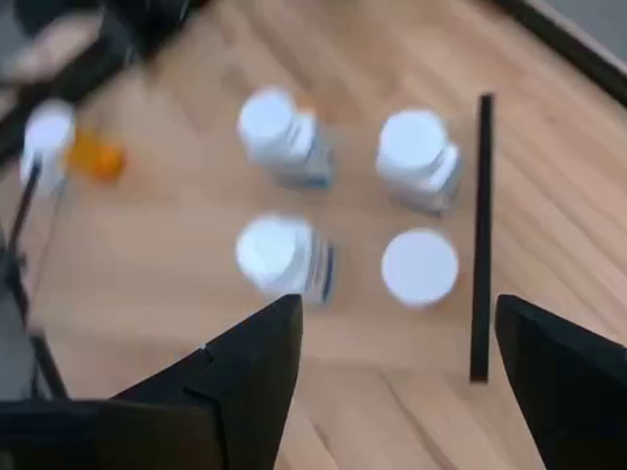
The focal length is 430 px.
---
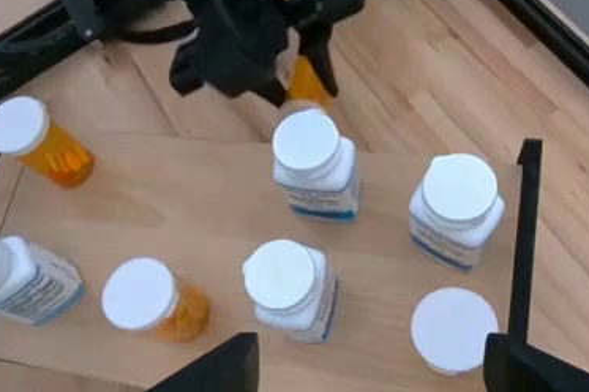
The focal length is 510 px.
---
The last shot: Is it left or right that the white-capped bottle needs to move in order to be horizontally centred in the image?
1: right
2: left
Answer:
1
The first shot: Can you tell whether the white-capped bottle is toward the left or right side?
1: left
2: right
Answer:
2
